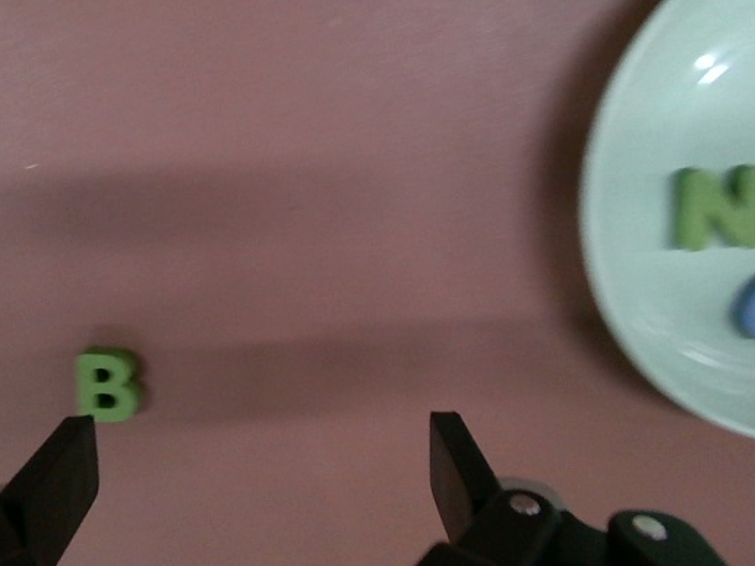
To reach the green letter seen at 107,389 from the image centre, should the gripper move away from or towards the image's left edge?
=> towards
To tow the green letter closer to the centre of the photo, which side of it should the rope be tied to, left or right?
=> right
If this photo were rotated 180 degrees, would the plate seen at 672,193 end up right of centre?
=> no
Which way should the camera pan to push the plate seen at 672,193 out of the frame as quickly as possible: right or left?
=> left
